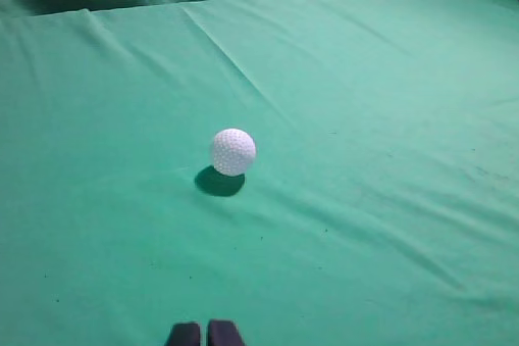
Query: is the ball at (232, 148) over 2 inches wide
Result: no
